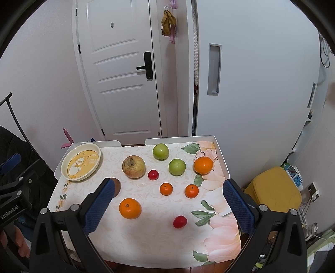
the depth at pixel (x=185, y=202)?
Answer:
Looks like 32.0 cm.
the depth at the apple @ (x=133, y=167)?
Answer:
Looks like 35.9 cm.
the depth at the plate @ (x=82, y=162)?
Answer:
Looks like 44.2 cm.
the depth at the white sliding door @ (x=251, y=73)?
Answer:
Looks like 36.7 cm.
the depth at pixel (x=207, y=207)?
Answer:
Looks like 30.2 cm.
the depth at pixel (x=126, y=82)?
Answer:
Looks like 111.4 cm.
